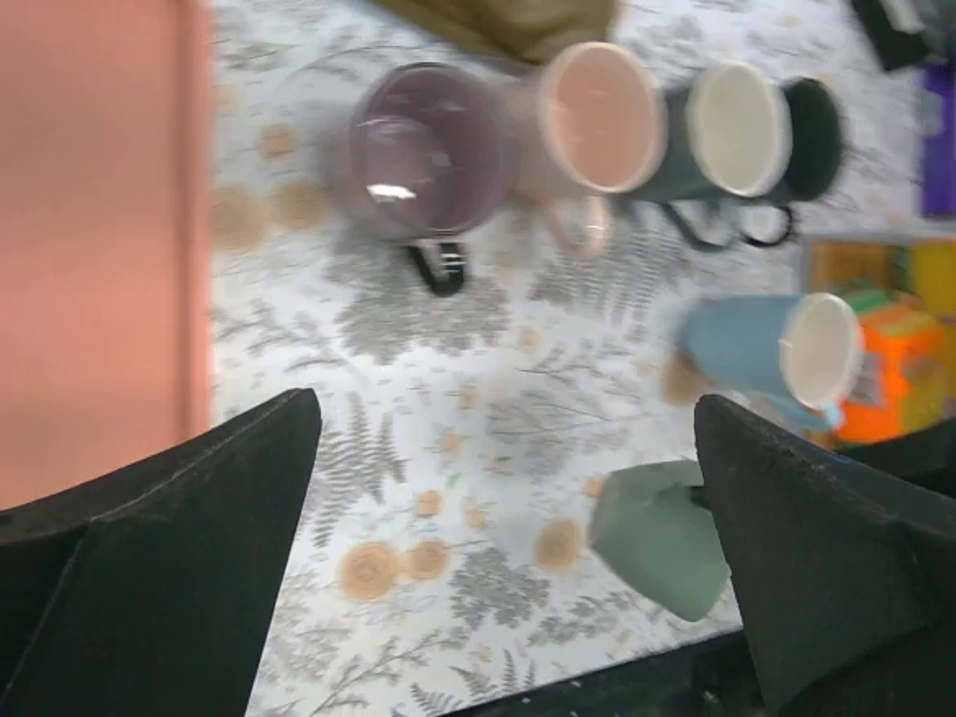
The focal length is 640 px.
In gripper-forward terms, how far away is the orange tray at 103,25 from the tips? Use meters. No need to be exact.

Still 0.24m.

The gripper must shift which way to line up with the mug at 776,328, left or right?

I'd say right.

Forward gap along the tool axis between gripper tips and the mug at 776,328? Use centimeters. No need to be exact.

Approx. 21cm.

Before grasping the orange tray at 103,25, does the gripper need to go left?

Yes.

